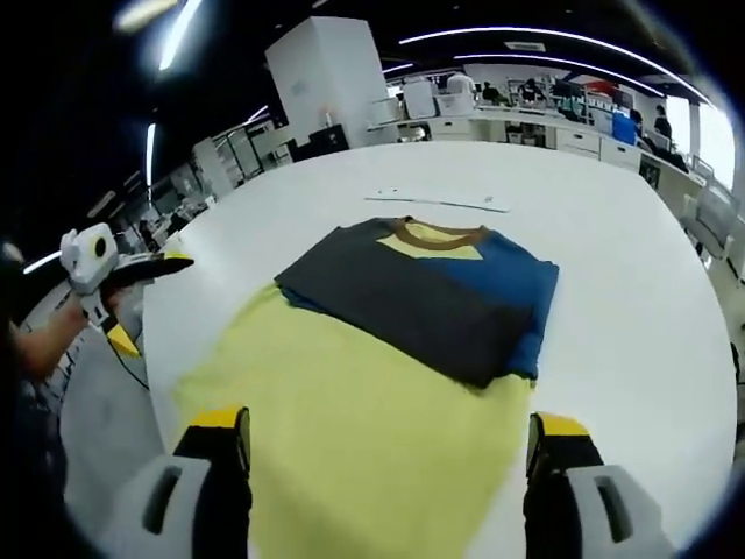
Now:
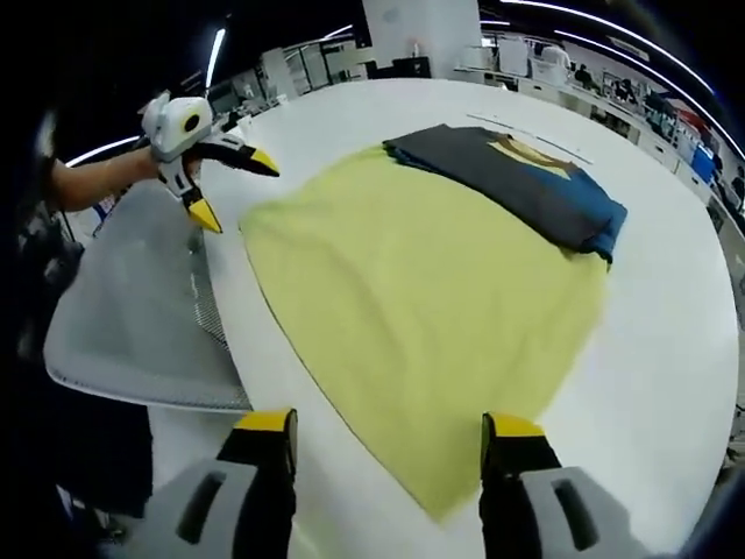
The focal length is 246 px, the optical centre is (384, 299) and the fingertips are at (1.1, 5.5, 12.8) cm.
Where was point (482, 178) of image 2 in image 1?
[369, 311]
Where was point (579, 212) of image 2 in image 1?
[491, 312]
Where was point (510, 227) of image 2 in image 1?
[407, 373]
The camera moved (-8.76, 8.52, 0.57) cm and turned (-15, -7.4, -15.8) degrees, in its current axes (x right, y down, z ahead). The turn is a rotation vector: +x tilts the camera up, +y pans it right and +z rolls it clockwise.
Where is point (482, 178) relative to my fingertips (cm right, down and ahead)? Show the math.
Match in image 1: (369, 311)
Lens distortion: too large to triangulate
Depth: about 24.5 cm
Right of the camera: about 11.3 cm
Down from the camera: about -14.1 cm
From the fingertips = (right, down, depth) - fingertips = (11.3, -14.1, 24.5) - (1.1, 5.5, 12.8) = (10.2, -19.6, 11.7) cm
Would the fingertips close on that exact spot? no
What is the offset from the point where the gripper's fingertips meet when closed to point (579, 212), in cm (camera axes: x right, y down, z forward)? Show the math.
Match in image 1: (491, 312)
Lens distortion: too large to triangulate
Depth: about 19.6 cm
Right of the camera: about 21.4 cm
Down from the camera: about -9.6 cm
From the fingertips = (right, down, depth) - fingertips = (21.4, -9.6, 19.6) - (1.1, 5.5, 12.8) = (20.3, -15.1, 6.8) cm
Would the fingertips close on that exact spot? no
